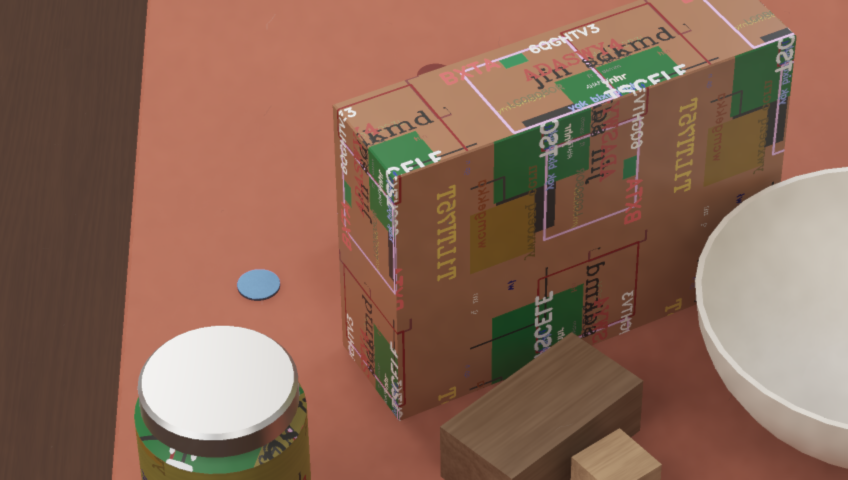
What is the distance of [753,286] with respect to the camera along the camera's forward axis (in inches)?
52.09

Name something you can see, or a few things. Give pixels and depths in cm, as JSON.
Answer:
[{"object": "coin", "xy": [258, 285], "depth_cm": 136.8}, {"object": "block", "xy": [542, 417], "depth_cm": 124.9}]

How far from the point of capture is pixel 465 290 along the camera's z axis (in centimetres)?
126.0

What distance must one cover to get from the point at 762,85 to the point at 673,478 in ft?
0.647

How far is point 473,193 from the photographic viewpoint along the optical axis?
122.1 cm

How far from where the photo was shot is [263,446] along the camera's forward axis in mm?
1140

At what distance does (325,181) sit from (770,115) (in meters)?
0.268

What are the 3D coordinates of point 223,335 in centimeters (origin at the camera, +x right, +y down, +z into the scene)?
(-9.0, 4.3, 117.1)

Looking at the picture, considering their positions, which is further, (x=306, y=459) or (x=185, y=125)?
(x=185, y=125)

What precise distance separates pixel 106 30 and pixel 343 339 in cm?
177.2

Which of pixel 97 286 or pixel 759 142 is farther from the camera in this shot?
pixel 97 286

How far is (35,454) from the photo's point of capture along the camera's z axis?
2543 mm

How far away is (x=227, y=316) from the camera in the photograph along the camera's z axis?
4.442 ft

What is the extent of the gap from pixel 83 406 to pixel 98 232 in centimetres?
26.0

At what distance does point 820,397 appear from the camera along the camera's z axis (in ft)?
4.266

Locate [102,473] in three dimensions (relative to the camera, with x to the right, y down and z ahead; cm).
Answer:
(-31.2, 22.7, 252.4)

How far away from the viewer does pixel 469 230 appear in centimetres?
123.5
